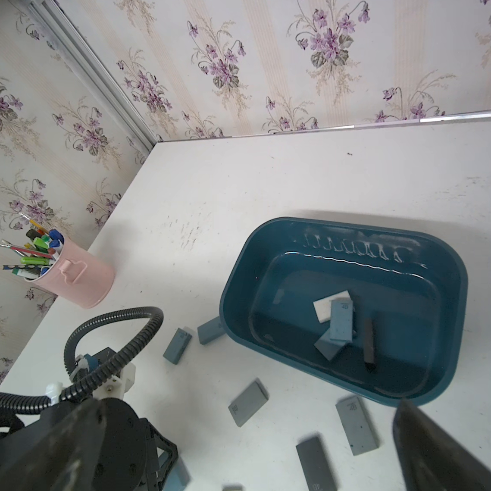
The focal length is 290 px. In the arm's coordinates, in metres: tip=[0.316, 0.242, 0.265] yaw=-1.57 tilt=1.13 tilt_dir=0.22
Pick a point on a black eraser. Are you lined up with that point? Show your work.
Black eraser: pixel (310, 449)
Going straight down, the gripper lands at: (352, 455)
Offset right in the picture: about -0.039 m
Offset up in the picture: about 0.004 m
Picture right, in the arm's axes = (cos(yaw), sin(yaw)) = (cos(-1.57), sin(-1.57)) = (0.001, -1.000)
Picture up, in the arm's axes = (-sin(yaw), cos(yaw)) = (1.000, 0.001)
Move = offset right * picture right + offset up * picture up = -0.039 * (0.001, -1.000) + 0.004 * (1.000, 0.001) = (0.004, 0.039) m
Target = tip + move = (0.316, 0.242) + (0.004, 0.039) = (0.320, 0.281) m
Distance to move = sqrt(0.004^2 + 0.039^2) = 0.039 m
Lined up (within 0.02 m)? 0.039 >= 0.02, so no
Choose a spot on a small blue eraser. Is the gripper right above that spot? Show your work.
Small blue eraser: pixel (180, 340)
Going straight down, the gripper lands at: (352, 455)
Offset right in the picture: about -0.216 m
Offset up in the picture: about 0.134 m
Picture right, in the arm's axes = (cos(yaw), sin(yaw)) = (cos(-1.57), sin(-1.57)) = (0.001, -1.000)
Picture up, in the arm's axes = (-sin(yaw), cos(yaw)) = (1.000, 0.001)
Move = offset right * picture right + offset up * picture up = -0.216 * (0.001, -1.000) + 0.134 * (1.000, 0.001) = (0.134, 0.216) m
Target = tip + move = (0.316, 0.242) + (0.134, 0.216) = (0.450, 0.458) m
Distance to move = sqrt(0.134^2 + 0.216^2) = 0.254 m
Lined up (within 0.02 m)? 0.254 >= 0.02, so no
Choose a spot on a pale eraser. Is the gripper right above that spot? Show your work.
Pale eraser: pixel (324, 304)
Going straight down, the gripper lands at: (352, 455)
Offset right in the picture: about -0.002 m
Offset up in the picture: about 0.148 m
Picture right, in the arm's axes = (cos(yaw), sin(yaw)) = (cos(-1.57), sin(-1.57)) = (0.001, -1.000)
Picture up, in the arm's axes = (-sin(yaw), cos(yaw)) = (1.000, 0.001)
Move = offset right * picture right + offset up * picture up = -0.002 * (0.001, -1.000) + 0.148 * (1.000, 0.001) = (0.148, 0.002) m
Target = tip + move = (0.316, 0.242) + (0.148, 0.002) = (0.464, 0.244) m
Distance to move = sqrt(0.148^2 + 0.002^2) = 0.148 m
Lined up (within 0.02 m)? 0.148 >= 0.02, so no
